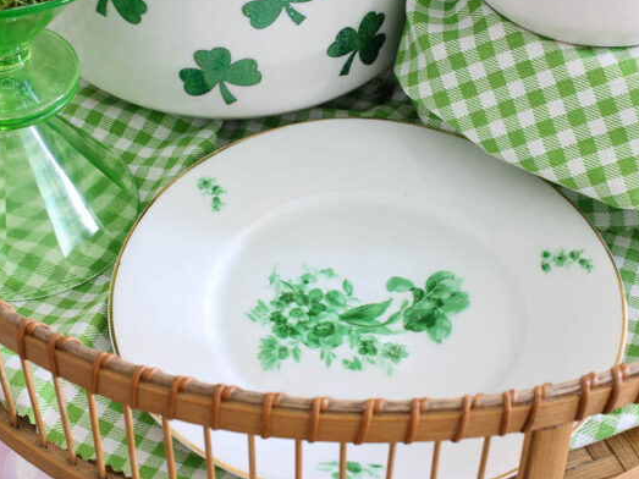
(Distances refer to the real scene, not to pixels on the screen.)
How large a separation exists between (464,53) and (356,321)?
0.14m

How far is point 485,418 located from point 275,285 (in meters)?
0.17

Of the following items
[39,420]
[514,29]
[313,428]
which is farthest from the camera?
[514,29]

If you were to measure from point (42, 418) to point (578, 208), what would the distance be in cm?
28

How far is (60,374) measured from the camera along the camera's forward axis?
366 mm

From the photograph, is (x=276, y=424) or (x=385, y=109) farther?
(x=385, y=109)

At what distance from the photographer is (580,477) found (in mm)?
463

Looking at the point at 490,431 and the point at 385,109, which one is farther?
the point at 385,109

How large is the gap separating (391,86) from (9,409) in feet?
0.96

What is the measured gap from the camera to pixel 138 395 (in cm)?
35

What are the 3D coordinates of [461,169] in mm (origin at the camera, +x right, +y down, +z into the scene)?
(73, -36, 535)

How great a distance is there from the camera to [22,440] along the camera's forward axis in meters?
0.43

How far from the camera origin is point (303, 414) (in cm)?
35

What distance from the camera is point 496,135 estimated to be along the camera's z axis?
50 cm

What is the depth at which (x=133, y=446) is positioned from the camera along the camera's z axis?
0.40 metres

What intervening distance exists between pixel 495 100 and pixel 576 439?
16 cm

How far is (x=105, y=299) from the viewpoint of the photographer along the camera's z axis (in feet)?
1.61

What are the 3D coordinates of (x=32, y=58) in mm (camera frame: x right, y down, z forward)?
(-136, -86, 479)

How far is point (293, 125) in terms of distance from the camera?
0.54 metres

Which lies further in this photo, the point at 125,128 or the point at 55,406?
the point at 125,128

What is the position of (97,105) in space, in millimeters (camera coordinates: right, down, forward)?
(-126, -76, 578)

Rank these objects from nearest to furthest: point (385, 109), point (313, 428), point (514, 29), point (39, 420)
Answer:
point (313, 428) < point (39, 420) < point (514, 29) < point (385, 109)

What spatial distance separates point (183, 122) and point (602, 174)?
0.23 m
